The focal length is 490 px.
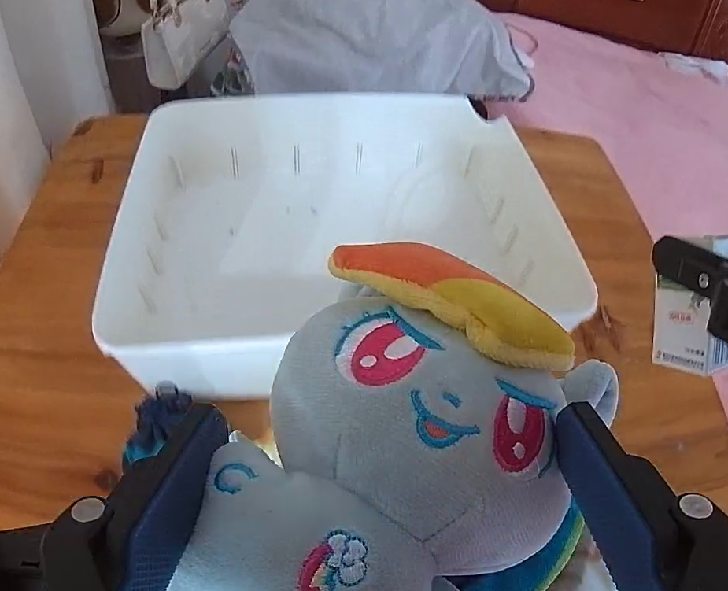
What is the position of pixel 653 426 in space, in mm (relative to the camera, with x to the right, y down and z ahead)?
(235, 110, 334)

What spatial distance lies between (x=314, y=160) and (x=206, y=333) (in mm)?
184

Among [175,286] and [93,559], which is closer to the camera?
[93,559]

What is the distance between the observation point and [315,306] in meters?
0.377

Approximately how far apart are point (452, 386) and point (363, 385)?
2.0 cm

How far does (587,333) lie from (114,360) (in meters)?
0.385

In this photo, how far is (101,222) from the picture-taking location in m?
0.407

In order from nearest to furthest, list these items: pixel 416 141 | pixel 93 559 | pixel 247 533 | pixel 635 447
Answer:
pixel 93 559 < pixel 247 533 < pixel 635 447 < pixel 416 141

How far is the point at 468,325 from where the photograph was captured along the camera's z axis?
112 millimetres

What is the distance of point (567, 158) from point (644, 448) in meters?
0.373

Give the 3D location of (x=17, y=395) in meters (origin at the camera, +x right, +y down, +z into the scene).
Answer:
(-0.266, 0.078, 0.295)

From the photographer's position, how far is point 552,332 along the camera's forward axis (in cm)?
11.5

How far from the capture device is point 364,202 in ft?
1.481

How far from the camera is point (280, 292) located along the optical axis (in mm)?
382

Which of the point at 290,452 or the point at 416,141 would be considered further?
the point at 416,141

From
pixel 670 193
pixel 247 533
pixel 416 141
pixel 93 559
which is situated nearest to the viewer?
pixel 93 559

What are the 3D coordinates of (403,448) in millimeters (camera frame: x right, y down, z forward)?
(8, 32, 98)

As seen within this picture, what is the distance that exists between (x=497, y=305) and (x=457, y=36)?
2.836 ft

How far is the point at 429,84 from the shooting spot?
0.786 m

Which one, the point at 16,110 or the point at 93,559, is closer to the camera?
the point at 93,559

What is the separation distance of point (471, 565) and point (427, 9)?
96.6 cm

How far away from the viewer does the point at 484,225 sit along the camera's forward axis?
45.3cm

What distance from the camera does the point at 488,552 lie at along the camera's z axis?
98 mm
